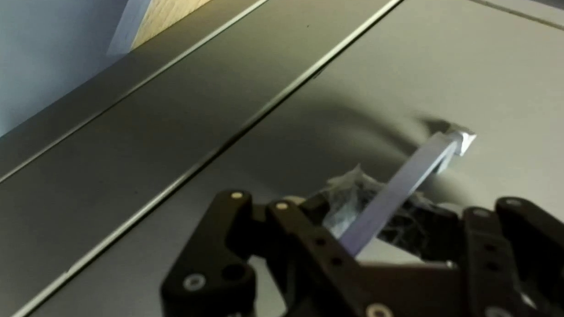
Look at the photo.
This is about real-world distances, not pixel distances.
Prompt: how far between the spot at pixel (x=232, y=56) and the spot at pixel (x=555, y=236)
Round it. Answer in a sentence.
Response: I'd say 0.21 m.

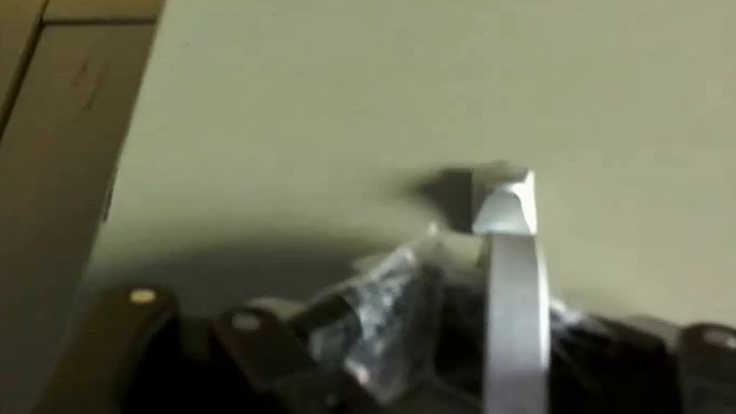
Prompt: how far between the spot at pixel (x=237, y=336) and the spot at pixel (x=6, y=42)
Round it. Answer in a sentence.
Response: I'd say 0.24 m.

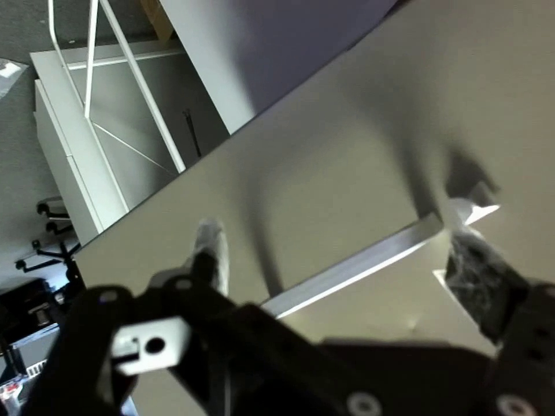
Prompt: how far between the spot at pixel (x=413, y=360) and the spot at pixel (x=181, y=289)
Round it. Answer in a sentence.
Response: I'd say 0.06 m.

